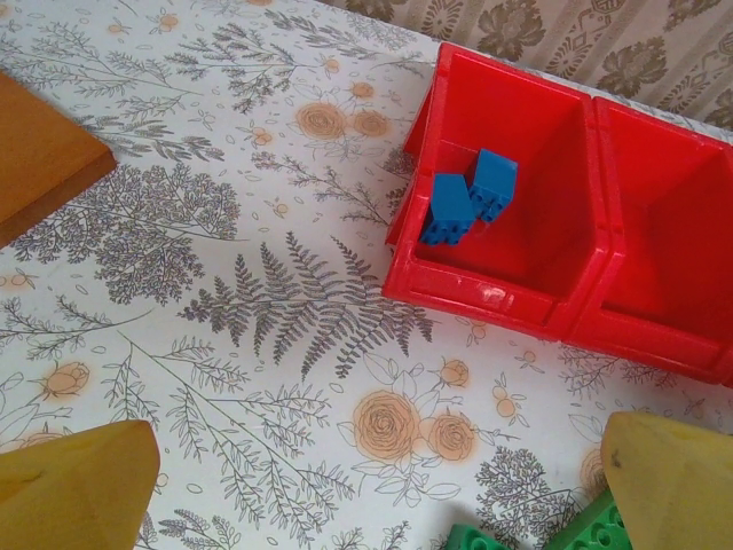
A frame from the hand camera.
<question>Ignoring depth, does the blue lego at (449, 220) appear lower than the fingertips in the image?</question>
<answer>no</answer>
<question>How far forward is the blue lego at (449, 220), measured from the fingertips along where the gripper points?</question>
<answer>21.6 centimeters</answer>
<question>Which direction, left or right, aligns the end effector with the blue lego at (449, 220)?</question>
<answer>right</answer>
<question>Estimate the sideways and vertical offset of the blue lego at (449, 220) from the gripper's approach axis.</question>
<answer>right: 5.0 centimeters; down: 2.5 centimeters</answer>
